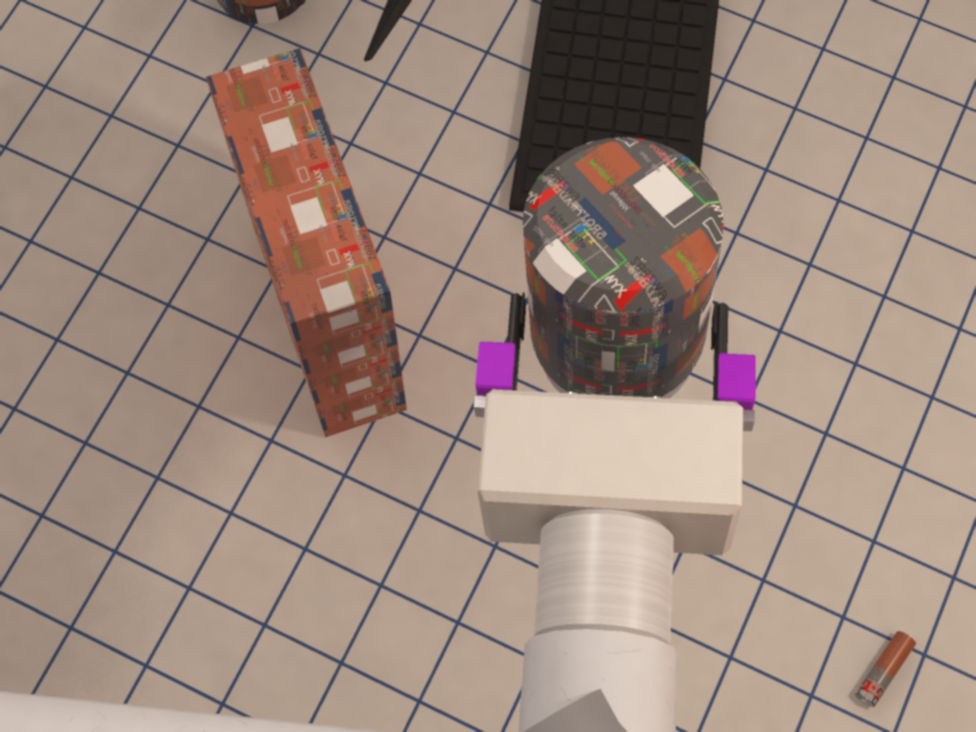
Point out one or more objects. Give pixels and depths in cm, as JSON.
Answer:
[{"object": "box", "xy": [313, 239], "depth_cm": 86.7}]

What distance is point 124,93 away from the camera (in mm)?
1131

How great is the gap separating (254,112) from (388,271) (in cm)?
21.5

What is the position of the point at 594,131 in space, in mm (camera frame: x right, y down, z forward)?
(75, -167, 1102)

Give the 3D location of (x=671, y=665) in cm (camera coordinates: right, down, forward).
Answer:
(6.9, 11.3, 58.8)

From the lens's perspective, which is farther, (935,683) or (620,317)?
(935,683)

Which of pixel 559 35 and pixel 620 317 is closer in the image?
pixel 620 317

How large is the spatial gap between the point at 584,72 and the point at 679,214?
1.727ft

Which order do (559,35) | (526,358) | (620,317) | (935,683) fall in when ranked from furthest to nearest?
(559,35) > (526,358) > (935,683) > (620,317)

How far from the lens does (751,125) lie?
3.687ft

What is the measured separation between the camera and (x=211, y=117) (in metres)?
1.124

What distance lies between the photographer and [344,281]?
858 millimetres

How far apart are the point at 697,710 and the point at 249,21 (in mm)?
585

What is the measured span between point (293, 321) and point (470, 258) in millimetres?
260

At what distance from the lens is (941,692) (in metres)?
0.984

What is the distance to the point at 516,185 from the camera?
1091 millimetres

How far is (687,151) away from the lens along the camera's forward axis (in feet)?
3.600

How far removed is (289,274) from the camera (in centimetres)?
85.9
